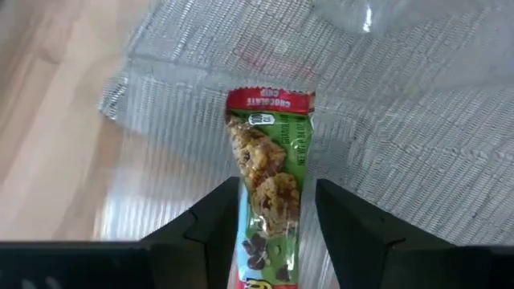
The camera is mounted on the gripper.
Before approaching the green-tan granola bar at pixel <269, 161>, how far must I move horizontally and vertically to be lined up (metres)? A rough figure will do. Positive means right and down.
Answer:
-0.01, -0.02
